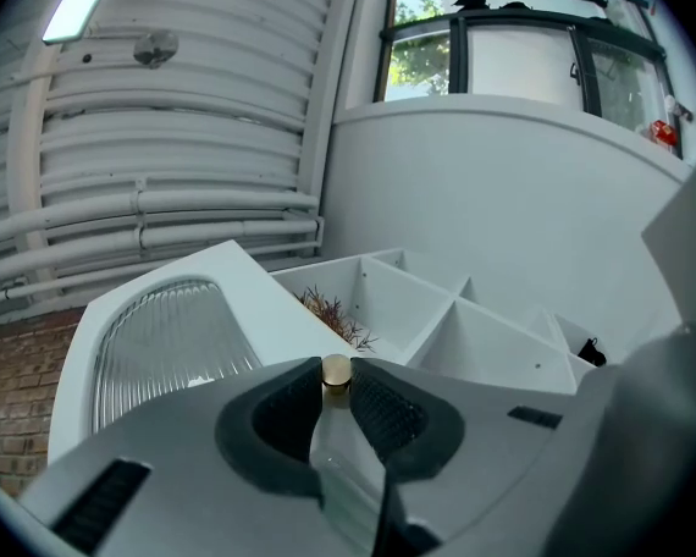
**what depth is the spot at pixel <369, 136> at
Answer in cm.**
97.1 cm

**Give the depth of the spot at pixel <336, 186> relative to the camera. Answer in cm.**
124.1 cm

**Seen from the camera, which is farther off, the spot at pixel <260, 159> or the spot at pixel <482, 291>?**
the spot at pixel <260, 159>

**Length of the straight line joining the spot at pixel <482, 291> and the spot at pixel <336, 186>, in cm?**
111.8 cm

**At what distance from the camera does the spot at pixel <390, 188> appear, in cm?**
97.2 cm

**Guess how far the spot at pixel <274, 275> is from the lens. Answer in cm.**
39.4 cm

**Give the depth of the spot at pixel <294, 133> relative to the camera. Answer in cm.**
116.0 cm

**Compute the norm of the vector from the spot at pixel <390, 188> to the spot at pixel <369, 136>. Answer in cm.**
39.2 cm

